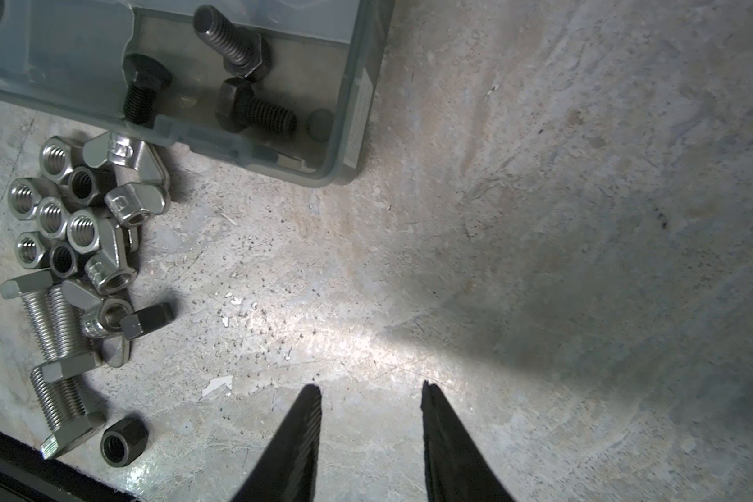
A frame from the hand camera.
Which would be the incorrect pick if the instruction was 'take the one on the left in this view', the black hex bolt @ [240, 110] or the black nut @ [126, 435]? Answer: the black hex bolt
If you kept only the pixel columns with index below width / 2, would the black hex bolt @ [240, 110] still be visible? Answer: yes
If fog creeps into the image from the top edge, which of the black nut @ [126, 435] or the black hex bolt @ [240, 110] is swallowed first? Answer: the black hex bolt
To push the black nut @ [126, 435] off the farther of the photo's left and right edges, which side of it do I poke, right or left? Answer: left
